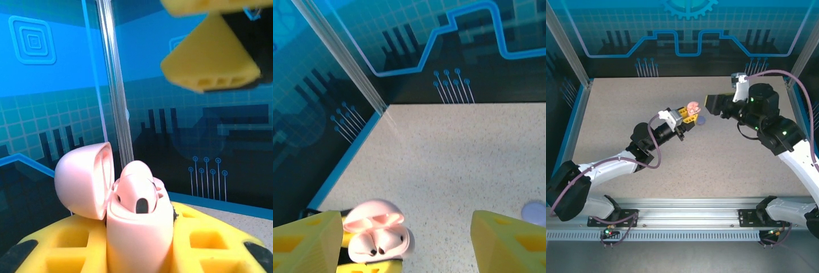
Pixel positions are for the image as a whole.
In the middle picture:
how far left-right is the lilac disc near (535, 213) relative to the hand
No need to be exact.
right by 25cm
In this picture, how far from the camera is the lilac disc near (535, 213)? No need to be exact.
roughly 41cm
